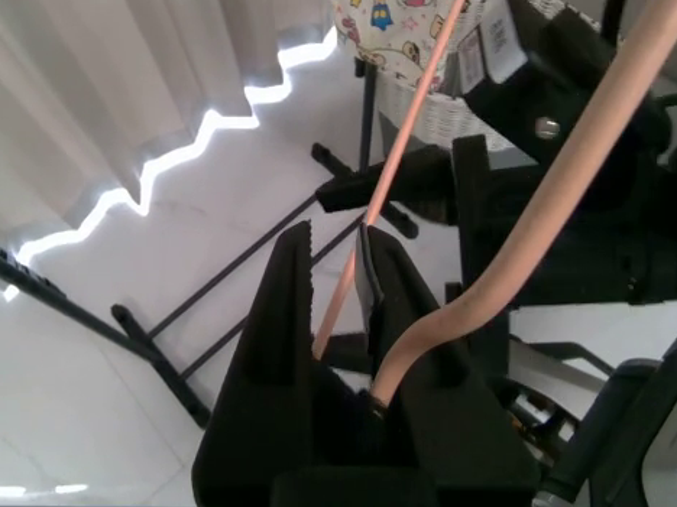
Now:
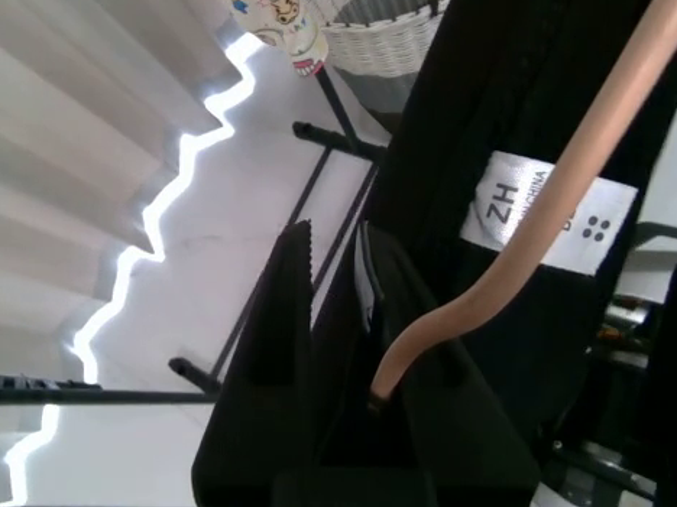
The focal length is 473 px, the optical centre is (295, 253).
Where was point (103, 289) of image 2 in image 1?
[75, 215]
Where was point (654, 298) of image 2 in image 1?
[564, 405]
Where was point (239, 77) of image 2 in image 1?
[280, 80]
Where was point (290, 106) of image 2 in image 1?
[318, 126]
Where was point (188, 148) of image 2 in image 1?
[211, 123]
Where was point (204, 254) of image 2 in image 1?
[186, 223]
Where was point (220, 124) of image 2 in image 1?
[249, 114]
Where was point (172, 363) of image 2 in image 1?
[115, 308]
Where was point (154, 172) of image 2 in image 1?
[173, 131]
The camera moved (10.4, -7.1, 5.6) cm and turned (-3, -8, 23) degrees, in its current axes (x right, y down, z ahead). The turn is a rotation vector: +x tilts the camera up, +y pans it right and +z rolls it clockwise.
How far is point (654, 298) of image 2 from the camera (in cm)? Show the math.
Match in image 1: (564, 405)
Lens distortion: small
Corrected for the turn = (564, 405) rotated by (3, 8, -23) degrees = (693, 252)
Parallax in y = 252 - 298 = -46 px
Pixels from centre = 252 - 253 = -1 px
Depth = (focal length * move down - pixels from centre * move ahead) / parallax = (473 * (-7.1) - (-1) * 5.6) / (-46) = (-3358.3 - (-5.6)) / (-46) = -3352.7 / (-46) = 72.9 cm
